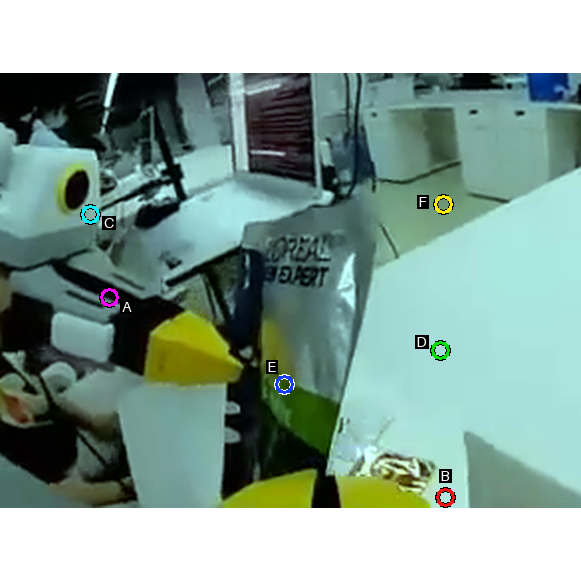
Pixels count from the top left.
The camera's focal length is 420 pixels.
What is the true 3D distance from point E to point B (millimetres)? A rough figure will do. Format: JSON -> {"value_mm": 207}
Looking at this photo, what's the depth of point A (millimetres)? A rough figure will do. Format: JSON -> {"value_mm": 235}
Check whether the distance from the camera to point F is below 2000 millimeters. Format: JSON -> {"value": false}
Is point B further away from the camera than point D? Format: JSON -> {"value": false}
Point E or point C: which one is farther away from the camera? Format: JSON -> {"value": "point C"}
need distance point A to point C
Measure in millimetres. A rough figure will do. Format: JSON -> {"value_mm": 51}
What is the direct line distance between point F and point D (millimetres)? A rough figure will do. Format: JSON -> {"value_mm": 2643}
